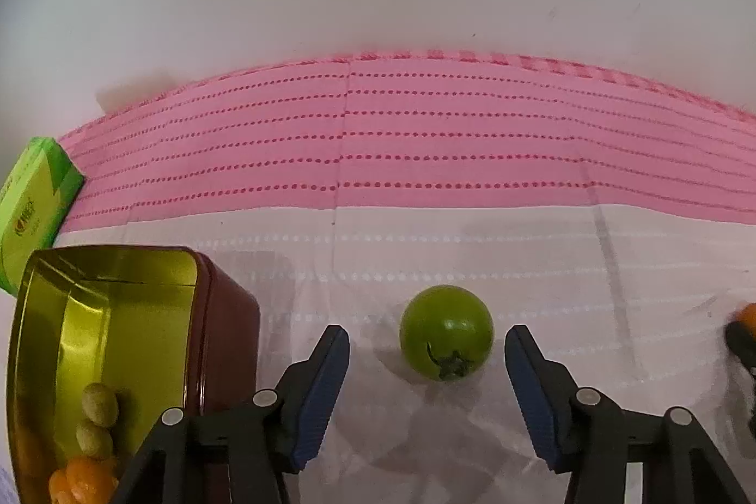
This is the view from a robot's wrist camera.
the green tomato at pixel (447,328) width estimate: 34 millimetres.
